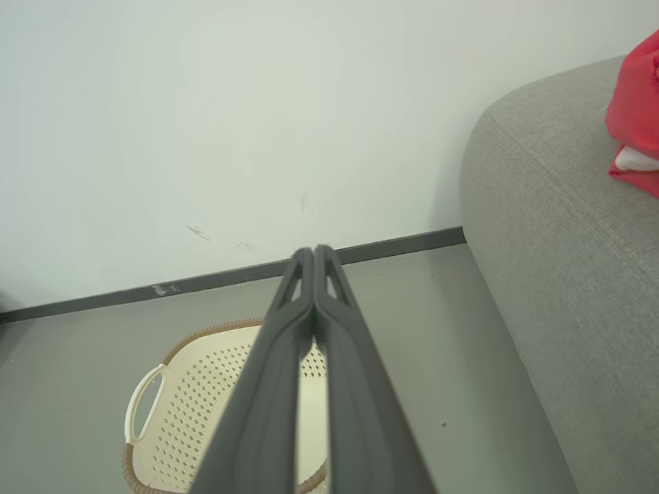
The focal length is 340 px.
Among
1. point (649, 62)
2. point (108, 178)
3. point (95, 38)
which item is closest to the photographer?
point (649, 62)

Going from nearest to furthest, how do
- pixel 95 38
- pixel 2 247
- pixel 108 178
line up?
pixel 95 38
pixel 108 178
pixel 2 247

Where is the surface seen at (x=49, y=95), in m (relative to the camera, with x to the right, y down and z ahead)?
(-0.477, -0.262, 0.525)

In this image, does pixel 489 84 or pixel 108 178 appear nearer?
pixel 489 84

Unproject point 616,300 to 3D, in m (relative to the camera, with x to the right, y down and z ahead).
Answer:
(0.194, 0.036, 0.243)

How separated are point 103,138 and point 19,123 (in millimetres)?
163

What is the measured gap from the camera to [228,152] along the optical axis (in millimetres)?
595

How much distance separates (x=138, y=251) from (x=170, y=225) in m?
0.133

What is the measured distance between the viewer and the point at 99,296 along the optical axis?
2.889ft

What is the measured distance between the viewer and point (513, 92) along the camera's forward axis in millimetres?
459

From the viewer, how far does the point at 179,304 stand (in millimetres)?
817

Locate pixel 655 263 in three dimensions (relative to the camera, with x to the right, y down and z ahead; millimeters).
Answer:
(207, 11, 227)

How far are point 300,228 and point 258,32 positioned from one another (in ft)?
1.182

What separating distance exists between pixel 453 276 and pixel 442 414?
26.7cm

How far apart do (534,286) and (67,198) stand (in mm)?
833

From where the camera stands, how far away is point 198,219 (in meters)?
0.697

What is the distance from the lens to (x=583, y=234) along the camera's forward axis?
0.912 feet

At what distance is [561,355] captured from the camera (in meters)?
0.301

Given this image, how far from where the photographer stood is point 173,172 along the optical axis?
62.4 centimetres

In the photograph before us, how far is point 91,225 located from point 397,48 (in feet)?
2.339

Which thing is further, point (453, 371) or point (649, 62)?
point (453, 371)

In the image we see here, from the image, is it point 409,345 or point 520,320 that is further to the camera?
point 409,345

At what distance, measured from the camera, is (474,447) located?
45.5cm
